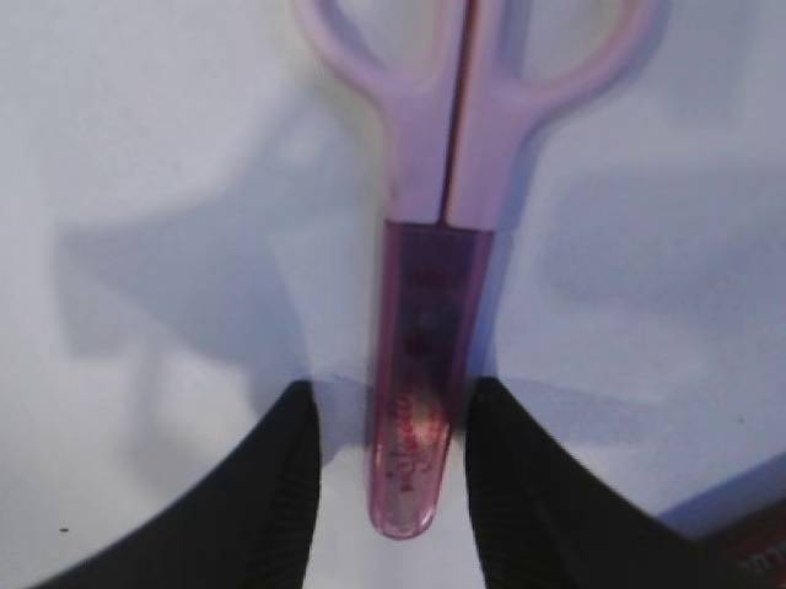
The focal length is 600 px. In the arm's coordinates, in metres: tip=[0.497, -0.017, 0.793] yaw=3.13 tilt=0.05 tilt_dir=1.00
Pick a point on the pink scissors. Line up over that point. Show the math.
Pink scissors: at (459, 117)
Going straight down, the gripper lands at: (390, 397)
Gap right in the picture ≈ 0.011 m
Gap up in the picture ≈ 0.055 m
Picture right, in the arm's axes = (cos(yaw), sin(yaw)) = (cos(3.13), sin(3.13)) = (-1.000, 0.012)
Picture up, in the arm's axes = (-sin(yaw), cos(yaw)) = (-0.012, -1.000)
Move = gap right * picture right + gap up * picture up = 0.011 * (-1.000, 0.012) + 0.055 * (-0.012, -1.000) = (-0.012, -0.055) m
Goal = tip + move = (0.497, -0.017) + (-0.012, -0.055) = (0.485, -0.072) m
Length of the move = sqrt((-0.012)^2 + (-0.055)^2) = 0.056 m
Lined up before moving (within 0.02 m)? 0.056 >= 0.02, so no
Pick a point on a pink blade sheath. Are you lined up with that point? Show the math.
Pink blade sheath: at (435, 263)
Going straight down, the gripper lands at: (390, 397)
Gap right in the picture ≈ 0.008 m
Gap up in the picture ≈ 0.032 m
Picture right, in the arm's axes = (cos(yaw), sin(yaw)) = (cos(3.13), sin(3.13)) = (-1.000, 0.012)
Picture up, in the arm's axes = (-sin(yaw), cos(yaw)) = (-0.012, -1.000)
Move = gap right * picture right + gap up * picture up = 0.008 * (-1.000, 0.012) + 0.032 * (-0.012, -1.000) = (-0.008, -0.032) m
Goal = tip + move = (0.497, -0.017) + (-0.008, -0.032) = (0.489, -0.049) m
Length of the move = sqrt((-0.008)^2 + (-0.032)^2) = 0.033 m
Lined up (within 0.02 m)? 0.033 >= 0.02, so no
